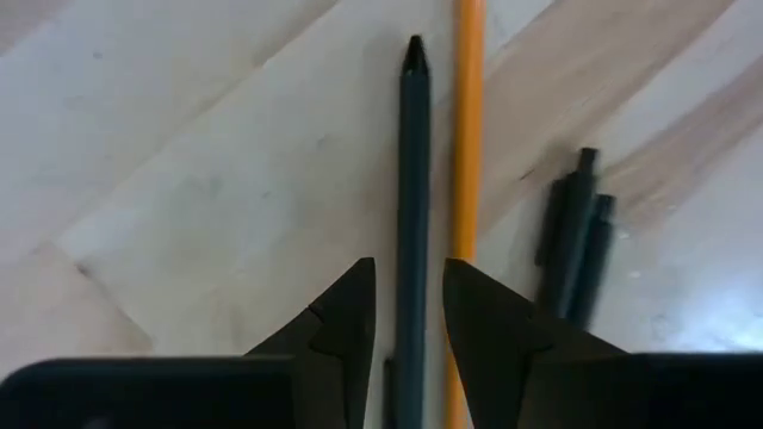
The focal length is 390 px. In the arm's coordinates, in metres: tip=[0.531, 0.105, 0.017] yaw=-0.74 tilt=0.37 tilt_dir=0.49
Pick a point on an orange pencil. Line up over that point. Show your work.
Orange pencil: at (467, 155)
Going straight down, the gripper lands at: (407, 271)
Offset right in the image ≈ 0.019 m
Offset up in the image ≈ 0.037 m
Image right, in the arm's axes = (cos(yaw), sin(yaw)) = (cos(-0.74), sin(-0.74)) = (0.738, -0.674)
Image up, in the arm's axes = (-sin(yaw), cos(yaw)) = (0.674, 0.738)
Move = offset right × image right + offset up × image up = 0.019 × (0.738, -0.674) + 0.037 × (0.674, 0.738) = (0.039, 0.014) m
Goal = tip + move = (0.531, 0.105) + (0.039, 0.014) = (0.570, 0.119) m
Distance to move = √(0.039² + 0.014²) = 0.041 m
Already lined up (within 0.02 m)? 0.041 ≥ 0.02, so no
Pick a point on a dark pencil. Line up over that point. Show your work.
Dark pencil: at (414, 203)
Going straight down, the gripper lands at: (407, 271)
Offset right in the image ≈ 0.002 m
Offset up in the image ≈ 0.020 m
Image right, in the arm's axes = (cos(yaw), sin(yaw)) = (cos(-0.74), sin(-0.74)) = (0.738, -0.674)
Image up, in the arm's axes = (-sin(yaw), cos(yaw)) = (0.674, 0.738)
Move = offset right × image right + offset up × image up = 0.002 × (0.738, -0.674) + 0.020 × (0.674, 0.738) = (0.015, 0.013) m
Goal = tip + move = (0.531, 0.105) + (0.015, 0.013) = (0.546, 0.118) m
Distance to move = √(0.015² + 0.013²) = 0.01985 m
Already lined up (within 0.02 m)? 0.01985 < 0.02, so yes
